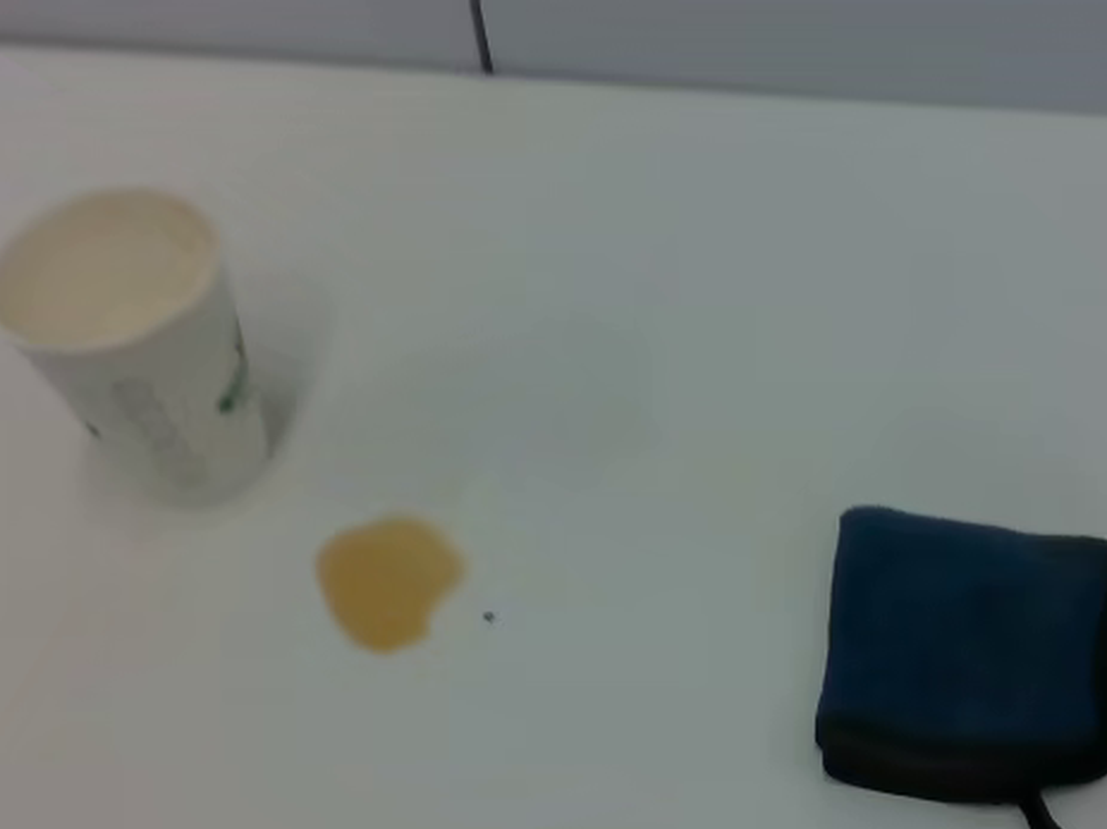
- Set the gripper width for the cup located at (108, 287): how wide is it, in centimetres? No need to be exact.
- around 8 centimetres
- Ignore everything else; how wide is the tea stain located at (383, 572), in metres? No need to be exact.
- around 0.06 metres
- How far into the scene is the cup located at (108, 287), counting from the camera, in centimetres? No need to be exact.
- around 57 centimetres
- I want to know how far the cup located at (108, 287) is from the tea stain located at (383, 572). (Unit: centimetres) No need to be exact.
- around 15 centimetres
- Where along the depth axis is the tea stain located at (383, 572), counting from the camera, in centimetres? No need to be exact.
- around 60 centimetres
